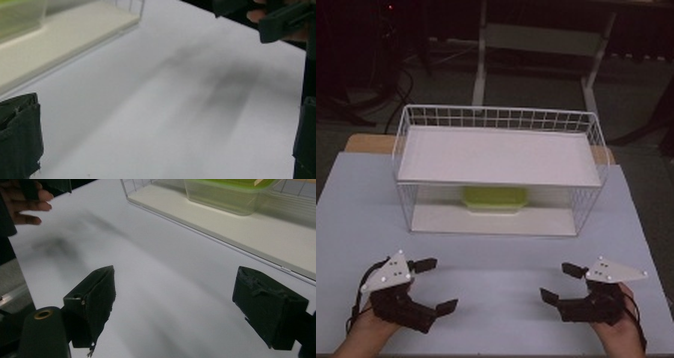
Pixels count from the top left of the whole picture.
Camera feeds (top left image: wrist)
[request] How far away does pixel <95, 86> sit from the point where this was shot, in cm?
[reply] 27.5 cm
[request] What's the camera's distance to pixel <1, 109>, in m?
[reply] 0.075 m
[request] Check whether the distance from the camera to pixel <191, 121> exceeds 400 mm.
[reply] No
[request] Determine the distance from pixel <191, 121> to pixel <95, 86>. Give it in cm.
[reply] 10.6 cm
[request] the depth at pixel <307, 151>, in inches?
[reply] 3.4 in
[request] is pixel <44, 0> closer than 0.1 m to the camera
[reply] No
